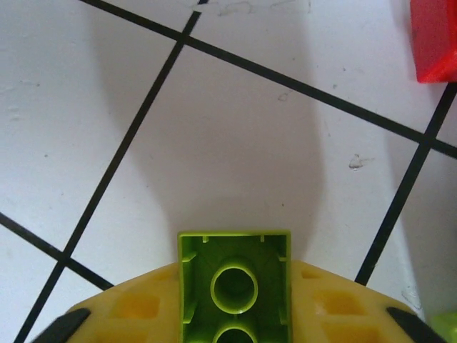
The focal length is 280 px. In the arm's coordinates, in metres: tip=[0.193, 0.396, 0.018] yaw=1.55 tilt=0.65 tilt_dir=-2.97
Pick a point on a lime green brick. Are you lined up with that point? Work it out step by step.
Lime green brick: pixel (234, 257)
Going straight down, the gripper lands at: (234, 278)
Offset right in the picture ≈ 0.002 m
Offset up in the picture ≈ 0.008 m
Picture right, in the arm's axes = (cos(yaw), sin(yaw)) = (cos(1.55), sin(1.55)) = (0.021, 1.000)
Picture up, in the arm's axes = (-sin(yaw), cos(yaw)) = (-1.000, 0.021)
Move = offset right · picture right + offset up · picture up = 0.002 · (0.021, 1.000) + 0.008 · (-1.000, 0.021) = (-0.008, 0.002) m
Goal = tip + move = (0.193, 0.396) + (-0.008, 0.002) = (0.185, 0.398) m
Length of the move = √((-0.008)² + 0.002²) = 0.008 m
Lined up (within 0.02 m)? 0.008 < 0.02, so yes
